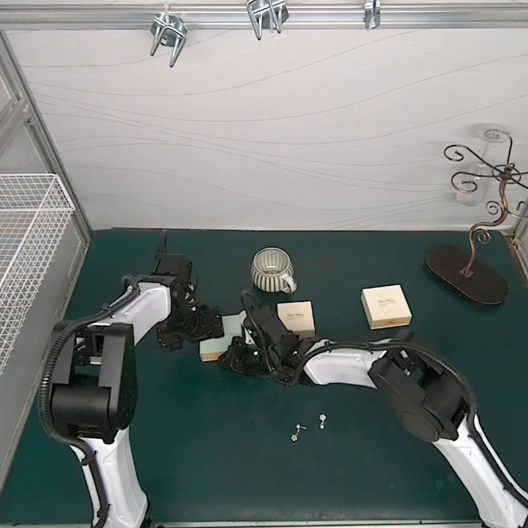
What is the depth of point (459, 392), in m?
0.611
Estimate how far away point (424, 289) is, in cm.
116.0
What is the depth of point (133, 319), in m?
0.596
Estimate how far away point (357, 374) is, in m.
0.649
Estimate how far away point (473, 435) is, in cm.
61.0
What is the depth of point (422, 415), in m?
0.583
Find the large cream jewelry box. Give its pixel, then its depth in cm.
(385, 307), 104.8 cm
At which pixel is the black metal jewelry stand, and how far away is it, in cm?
(455, 267), 113.6 cm
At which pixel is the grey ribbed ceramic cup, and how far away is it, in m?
(276, 274), 1.055 m
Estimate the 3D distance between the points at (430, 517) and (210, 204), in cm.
88.7
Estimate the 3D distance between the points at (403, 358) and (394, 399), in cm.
8.3
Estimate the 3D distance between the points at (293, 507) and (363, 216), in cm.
72.3
